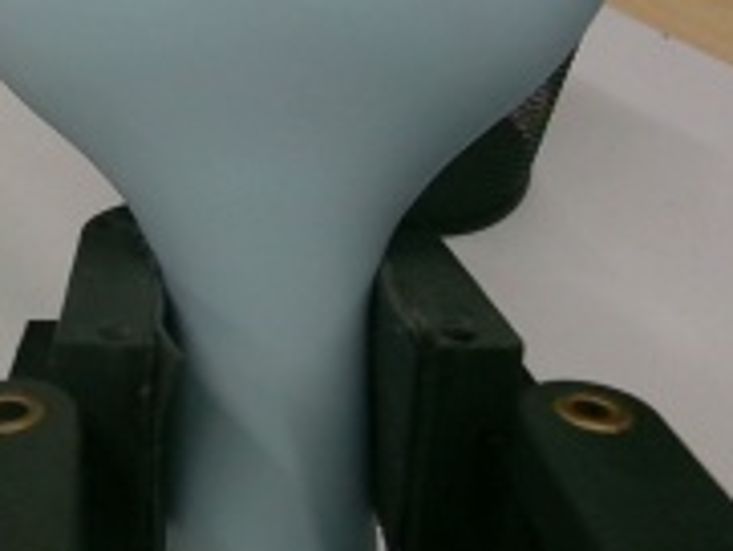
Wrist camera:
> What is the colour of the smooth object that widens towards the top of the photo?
Light blue
> How far into the scene is the spot located at column 285, row 42, counting from the camera? [millimetres] Answer in JSON.
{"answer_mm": 77}
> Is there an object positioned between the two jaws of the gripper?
Yes, there is.
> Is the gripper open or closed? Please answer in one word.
Closed
> How far is the surface at column 374, row 83 to the spot located at column 285, row 42? [millimetres] Answer in JSON.
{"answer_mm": 9}
> Which is the far one, the surface at column 556, row 508 or the surface at column 358, row 382? Answer in JSON.
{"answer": "surface at column 358, row 382"}
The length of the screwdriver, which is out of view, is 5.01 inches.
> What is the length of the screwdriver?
The length of the screwdriver is 5.01 inches.
